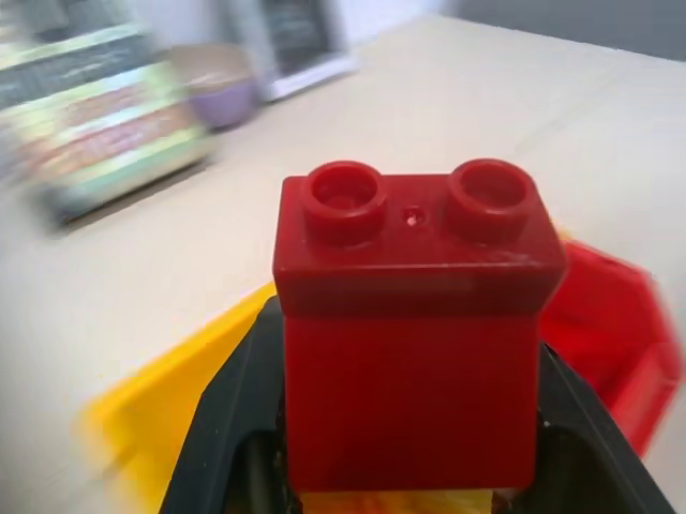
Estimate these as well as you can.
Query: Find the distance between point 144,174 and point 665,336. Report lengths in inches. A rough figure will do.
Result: 17
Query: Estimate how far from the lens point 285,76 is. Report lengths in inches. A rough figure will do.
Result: 23
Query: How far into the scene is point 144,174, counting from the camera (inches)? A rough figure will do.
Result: 16
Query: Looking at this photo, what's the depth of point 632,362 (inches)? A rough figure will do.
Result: 8
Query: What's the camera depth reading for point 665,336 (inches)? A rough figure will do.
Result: 8
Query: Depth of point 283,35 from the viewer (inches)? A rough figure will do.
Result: 22
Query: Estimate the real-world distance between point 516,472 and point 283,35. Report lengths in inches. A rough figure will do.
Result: 24
